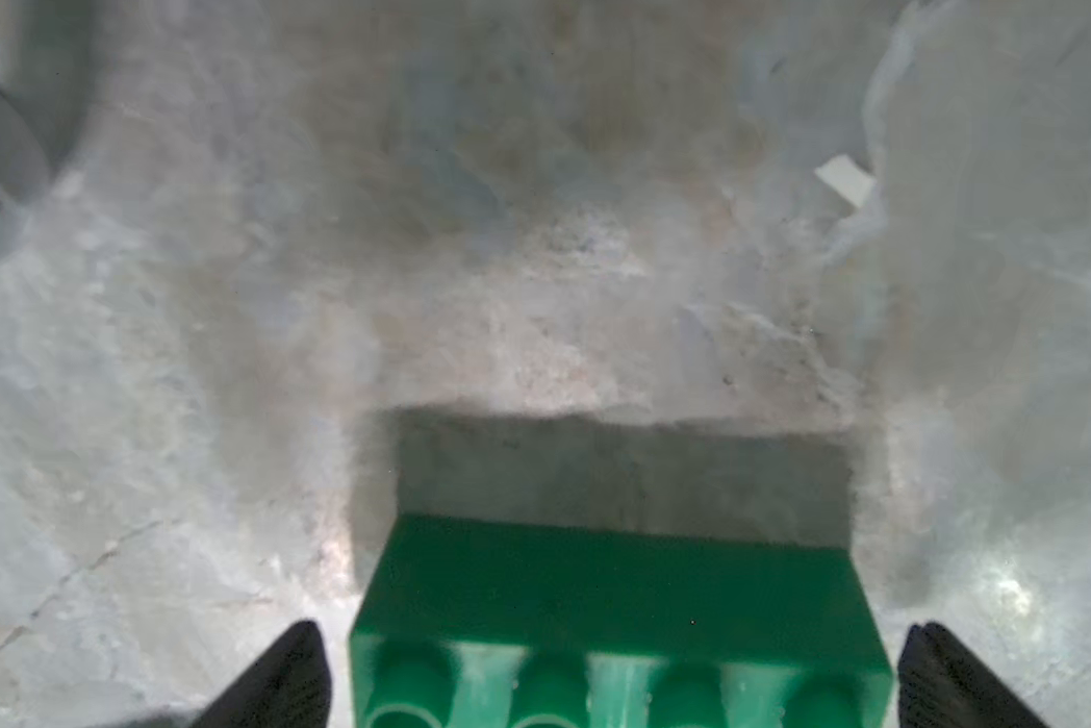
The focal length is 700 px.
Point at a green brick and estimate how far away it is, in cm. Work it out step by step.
Position in the image: (557, 642)
Edges: (353, 680), (881, 723)
Apparent size = √((881 − 353)² + (723 − 680)²) = 530 px
True size ≈ 6.5 cm
Depth = focal length × true size / apparent size = 700 × 6.5 / 530 = 8.6 cm
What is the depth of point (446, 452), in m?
0.096
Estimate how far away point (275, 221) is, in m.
0.085
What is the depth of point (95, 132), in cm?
8.2
